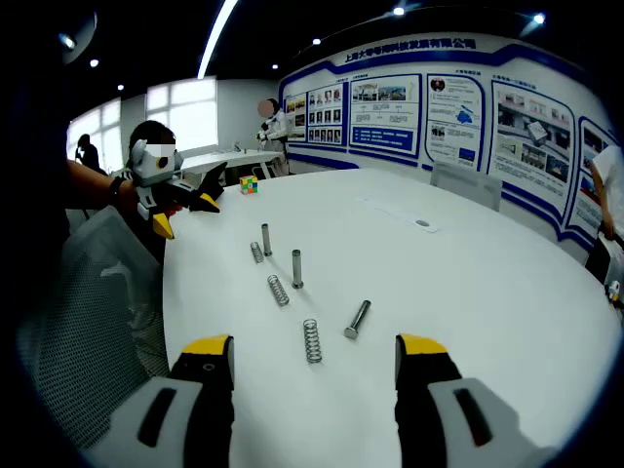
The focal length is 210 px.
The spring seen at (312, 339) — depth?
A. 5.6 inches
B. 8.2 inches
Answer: B
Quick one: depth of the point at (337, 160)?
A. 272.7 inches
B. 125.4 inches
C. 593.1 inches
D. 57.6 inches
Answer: B
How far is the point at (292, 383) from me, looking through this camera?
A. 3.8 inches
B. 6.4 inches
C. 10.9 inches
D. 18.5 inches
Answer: B
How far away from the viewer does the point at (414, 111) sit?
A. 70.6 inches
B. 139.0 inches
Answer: A
